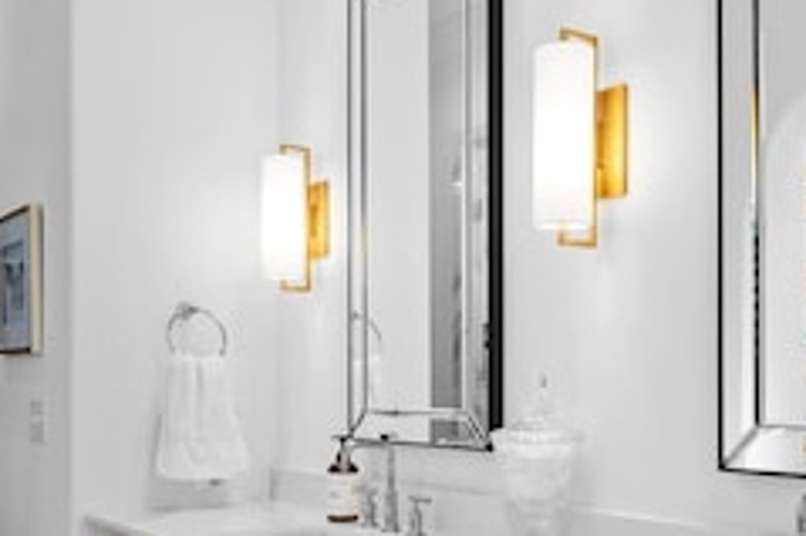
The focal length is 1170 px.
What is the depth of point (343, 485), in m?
2.982
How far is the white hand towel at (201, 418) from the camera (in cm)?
320.7
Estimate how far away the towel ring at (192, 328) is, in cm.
334.8
